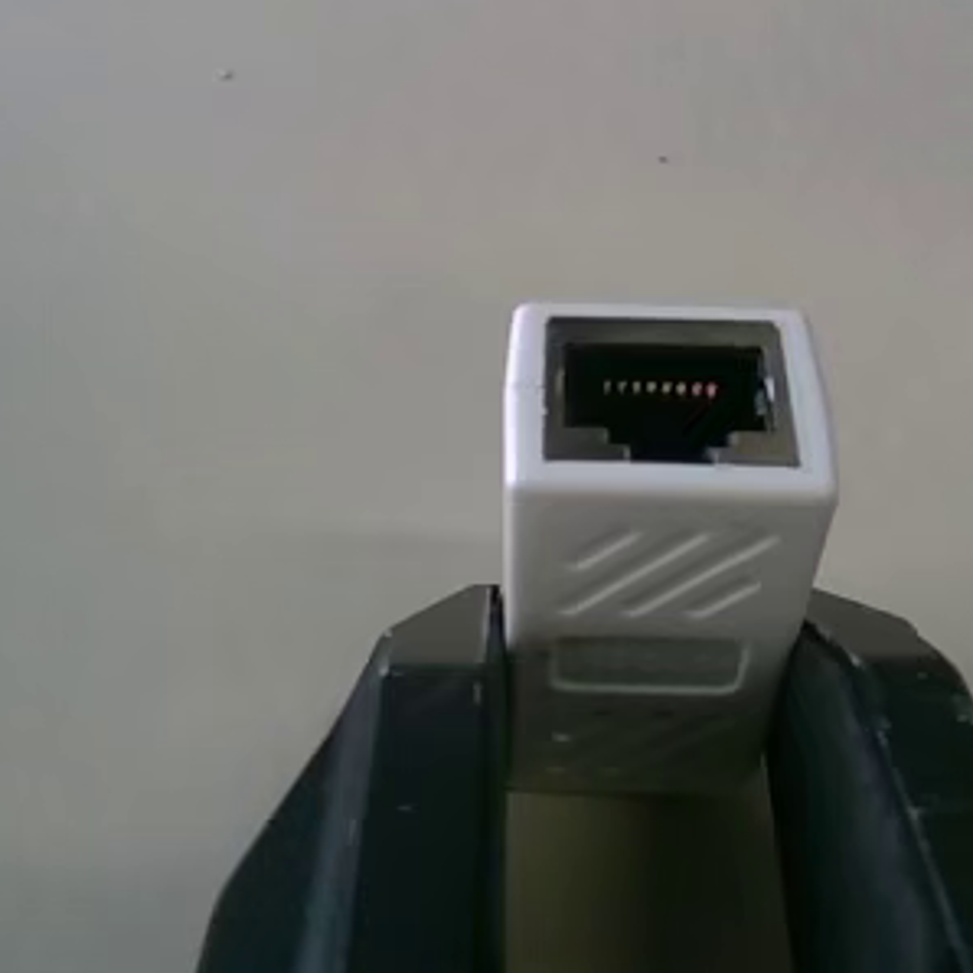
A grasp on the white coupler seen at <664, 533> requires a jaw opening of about 2.0 centimeters.
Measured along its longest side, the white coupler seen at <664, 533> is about 3.6 centimeters.
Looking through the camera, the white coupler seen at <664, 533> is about 8.1 centimeters away.
